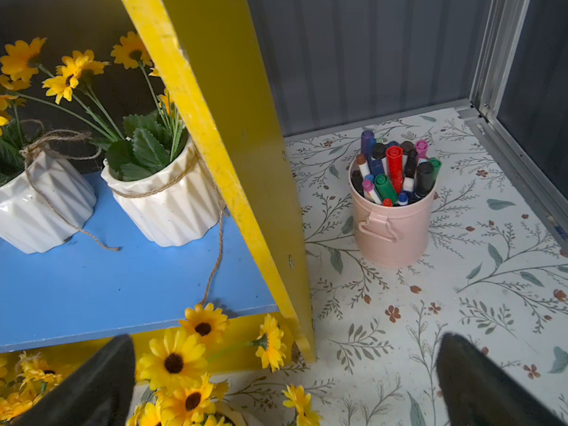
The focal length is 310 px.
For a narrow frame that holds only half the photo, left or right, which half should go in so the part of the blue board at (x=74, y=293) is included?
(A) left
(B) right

A

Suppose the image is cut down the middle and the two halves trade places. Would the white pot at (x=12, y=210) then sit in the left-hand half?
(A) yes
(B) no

B

